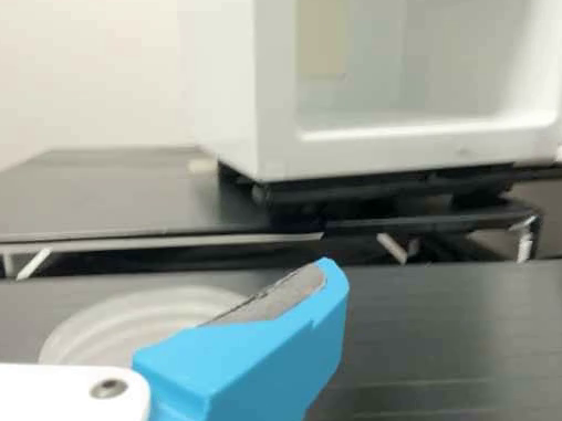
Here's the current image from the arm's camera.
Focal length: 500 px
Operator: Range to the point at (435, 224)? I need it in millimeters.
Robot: 442
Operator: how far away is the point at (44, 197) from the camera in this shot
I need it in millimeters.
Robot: 530
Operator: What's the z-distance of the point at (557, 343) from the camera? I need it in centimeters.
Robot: 22.8
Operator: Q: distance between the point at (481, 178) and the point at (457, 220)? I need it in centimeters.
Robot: 5.5
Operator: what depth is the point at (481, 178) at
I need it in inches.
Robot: 18.5
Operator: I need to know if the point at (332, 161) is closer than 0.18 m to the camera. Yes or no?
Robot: no
